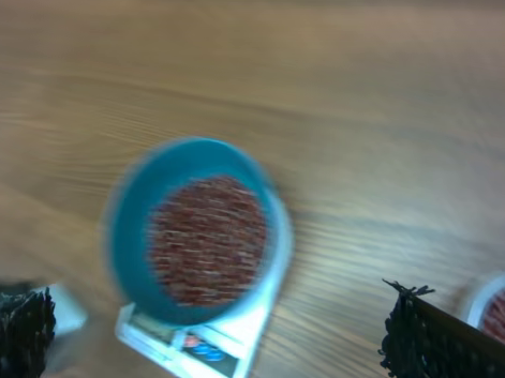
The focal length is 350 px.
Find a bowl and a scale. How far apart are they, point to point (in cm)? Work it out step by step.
Bowl: at (190, 159), depth: about 35.4 cm
Scale: at (207, 350), depth: about 35.1 cm
Offset in the image plane: about 19.5 cm
Depth offset = 35.4 - 35.1 = 0.3 cm
Total distance = sqrt(offset in the image plane^2 + depth offset^2) = sqrt(19.5^2 + 0.3^2) = 19.5 cm
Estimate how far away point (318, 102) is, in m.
0.406
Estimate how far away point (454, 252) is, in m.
0.317
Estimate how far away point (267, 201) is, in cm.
30.8
